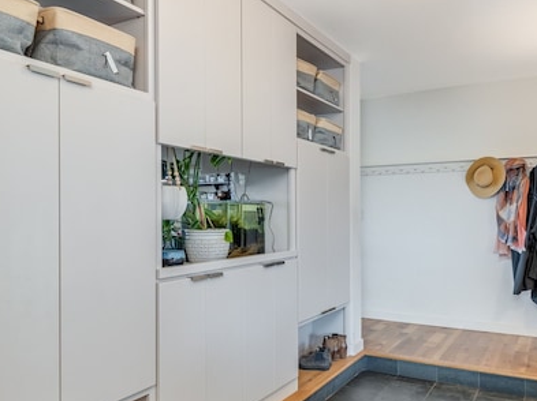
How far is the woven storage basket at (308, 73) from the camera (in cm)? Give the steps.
Edge pixels: (307, 61), (307, 90)
Real size ≈ 20.0 cm
Size in the image = 90 − 61 = 29 px
Focal length ≈ 460 px
Depth = focal length × real size / size in the image = 460 × 20.0 / 29 = 317.2 cm
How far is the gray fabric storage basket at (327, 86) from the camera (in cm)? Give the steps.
Edge pixels: (319, 70), (339, 105)
Real size ≈ 29.9 cm
Size in the image = √((339 − 319)² + (105 − 70)²) = 40 px
Depth = focal length × real size / size in the image = 460 × 29.9 / 40 = 343.9 cm
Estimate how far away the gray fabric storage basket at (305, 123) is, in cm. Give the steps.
Edge pixels: (306, 111), (306, 140)
Real size ≈ 18.9 cm
Size in the image = 140 − 111 = 29 px
Depth = focal length × real size / size in the image = 460 × 18.9 / 29 = 299.8 cm
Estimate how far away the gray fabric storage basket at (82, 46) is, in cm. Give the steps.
Edge pixels: (35, 30), (135, 59)
Real size ≈ 36.6 cm
Size in the image = √((135 − 35)² + (59 − 30)²) = 104 px
Depth = focal length × real size / size in the image = 460 × 36.6 / 104 = 161.9 cm
